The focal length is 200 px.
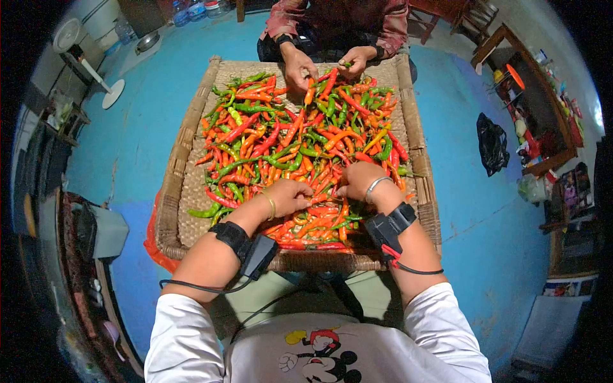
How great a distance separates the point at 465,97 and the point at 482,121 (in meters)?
0.255

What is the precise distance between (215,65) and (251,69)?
13.3 cm

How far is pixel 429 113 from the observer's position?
106.7 centimetres

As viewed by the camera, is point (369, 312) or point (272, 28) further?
point (272, 28)

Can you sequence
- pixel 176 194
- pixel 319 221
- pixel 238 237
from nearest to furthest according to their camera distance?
1. pixel 238 237
2. pixel 176 194
3. pixel 319 221

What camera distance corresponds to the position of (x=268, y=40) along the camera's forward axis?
466mm

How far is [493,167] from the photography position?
96.0cm

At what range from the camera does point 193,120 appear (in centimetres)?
39.3

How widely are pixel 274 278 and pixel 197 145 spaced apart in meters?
0.357

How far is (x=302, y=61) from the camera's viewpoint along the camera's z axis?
405 millimetres

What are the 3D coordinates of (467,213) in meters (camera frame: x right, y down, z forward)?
(0.974, 0.168, 0.929)

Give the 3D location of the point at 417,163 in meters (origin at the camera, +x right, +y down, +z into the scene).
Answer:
(0.243, -0.052, 0.401)

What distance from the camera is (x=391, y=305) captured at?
0.331m

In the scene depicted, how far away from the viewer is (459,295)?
100.0cm

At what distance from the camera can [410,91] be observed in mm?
445

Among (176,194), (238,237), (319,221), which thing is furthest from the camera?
(319,221)

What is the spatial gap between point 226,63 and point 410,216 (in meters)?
0.685

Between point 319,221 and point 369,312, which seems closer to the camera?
point 369,312

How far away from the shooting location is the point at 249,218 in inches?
11.69

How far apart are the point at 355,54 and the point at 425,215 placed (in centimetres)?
43.5

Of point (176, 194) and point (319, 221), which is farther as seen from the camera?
point (319, 221)

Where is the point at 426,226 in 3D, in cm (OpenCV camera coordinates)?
(23.9, 8.5, 35.3)

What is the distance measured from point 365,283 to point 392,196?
20.1 cm
